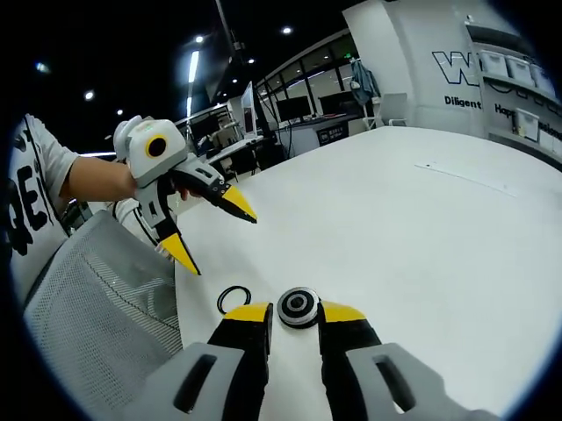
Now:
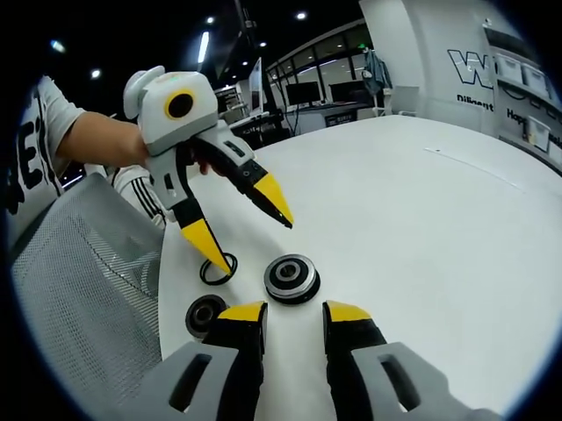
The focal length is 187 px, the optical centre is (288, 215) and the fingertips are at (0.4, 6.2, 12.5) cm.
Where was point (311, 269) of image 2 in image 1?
[315, 298]
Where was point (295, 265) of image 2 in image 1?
[303, 297]
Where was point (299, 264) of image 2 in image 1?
[306, 296]
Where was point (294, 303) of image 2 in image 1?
[302, 327]
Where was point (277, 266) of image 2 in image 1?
[287, 298]
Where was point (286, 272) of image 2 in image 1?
[296, 303]
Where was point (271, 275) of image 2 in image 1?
[283, 306]
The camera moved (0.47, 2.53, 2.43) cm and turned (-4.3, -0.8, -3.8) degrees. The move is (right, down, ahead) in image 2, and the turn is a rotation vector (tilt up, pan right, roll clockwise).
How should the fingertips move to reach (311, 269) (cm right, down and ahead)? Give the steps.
In image 1: (315, 298)
Lens distortion: too large to triangulate
Depth by eye: about 14.0 cm
Right of the camera: about 1.7 cm
Down from the camera: about 4.2 cm
From the fingertips = (right, down, depth) - fingertips = (1.7, 4.2, 14.0) - (0.4, 6.2, 12.5) = (1.3, -2.0, 1.5) cm
Would closing now pinch that exact spot? no
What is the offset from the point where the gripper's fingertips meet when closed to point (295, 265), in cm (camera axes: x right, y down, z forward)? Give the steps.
In image 1: (303, 297)
Lens distortion: too large to triangulate
Depth by eye: about 14.4 cm
Right of the camera = (x - centre x) * depth / focal length = (295 - 288) * 14.4 / 187 = 0.5 cm
Down from the camera = (y - centre y) * depth / focal length = (265 - 215) * 14.4 / 187 = 3.9 cm
From the fingertips = (right, down, depth) - fingertips = (0.5, 3.9, 14.4) - (0.4, 6.2, 12.5) = (0.1, -2.3, 1.9) cm
Would closing now pinch that exact spot? no
